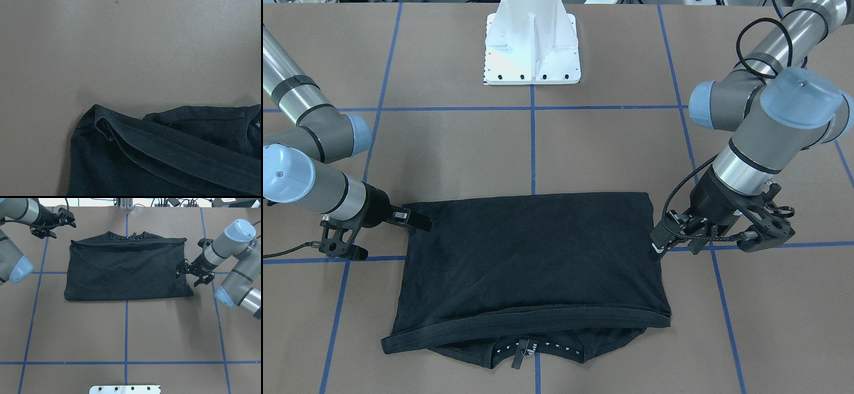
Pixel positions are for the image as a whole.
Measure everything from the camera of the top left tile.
- please estimate depth for pixel (148, 49)
In inches, please. A rough figure will do.
- 15in.
- For my depth test, please say which of pixel (158, 59) and pixel (9, 108) is the farther object.
- Pixel (158, 59).
- Depth estimate for pixel (180, 51), please. In inches, please. A rough figure will do.
- 15in.
- Give me the depth of pixel (133, 2). In inches, please. A rough figure will do.
- 15in.
- What's the distance from my viewpoint to pixel (149, 119)? In inches, please. A rough figure will do.
- 14in.
- Depth reading at pixel (58, 70)? In inches, please. A rough figure will do.
- 13in.
